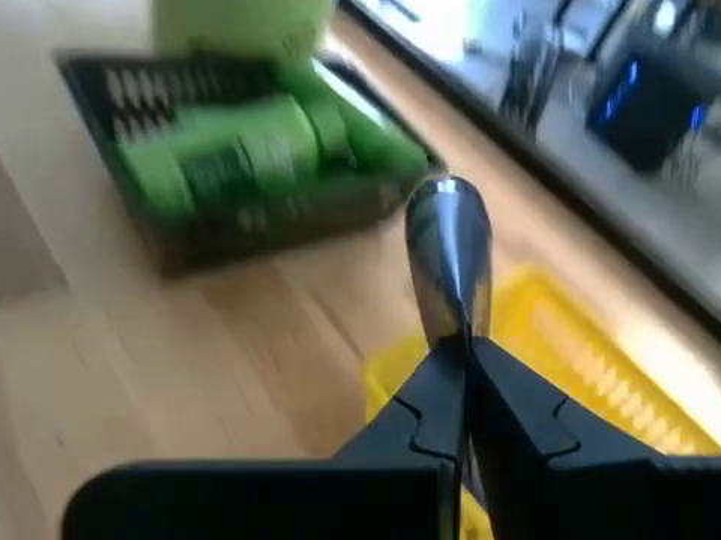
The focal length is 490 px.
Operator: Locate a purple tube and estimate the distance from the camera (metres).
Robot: purple tube not visible
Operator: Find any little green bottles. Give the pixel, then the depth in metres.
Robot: (x=259, y=155), 0.206 metres
